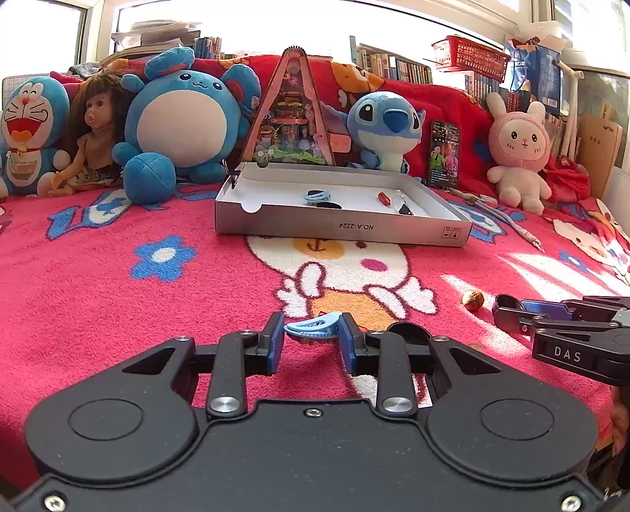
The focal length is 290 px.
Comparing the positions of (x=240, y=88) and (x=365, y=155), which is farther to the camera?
(x=365, y=155)

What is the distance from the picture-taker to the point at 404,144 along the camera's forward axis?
0.49 metres

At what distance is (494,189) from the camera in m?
0.59

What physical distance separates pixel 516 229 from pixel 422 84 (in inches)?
16.76

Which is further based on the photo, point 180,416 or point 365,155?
point 365,155

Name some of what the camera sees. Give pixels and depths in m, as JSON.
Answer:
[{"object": "blue clip", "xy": [312, 325], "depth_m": 0.151}]

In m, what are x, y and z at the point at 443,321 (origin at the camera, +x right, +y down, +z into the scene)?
(0.101, 0.057, 0.207)

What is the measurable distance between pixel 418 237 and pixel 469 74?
1.832 feet

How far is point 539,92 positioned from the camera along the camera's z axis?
56.0 centimetres

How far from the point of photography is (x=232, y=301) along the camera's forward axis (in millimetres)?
206

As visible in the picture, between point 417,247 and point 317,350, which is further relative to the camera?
point 417,247

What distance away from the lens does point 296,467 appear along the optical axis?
0.04 metres

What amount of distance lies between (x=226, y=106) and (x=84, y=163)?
0.29m

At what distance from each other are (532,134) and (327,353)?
674 mm

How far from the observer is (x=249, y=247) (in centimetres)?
27.8

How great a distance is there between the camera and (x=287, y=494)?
36 millimetres

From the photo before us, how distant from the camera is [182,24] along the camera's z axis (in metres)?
0.44

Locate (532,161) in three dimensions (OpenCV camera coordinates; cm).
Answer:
(50.7, -19.9, 51.7)
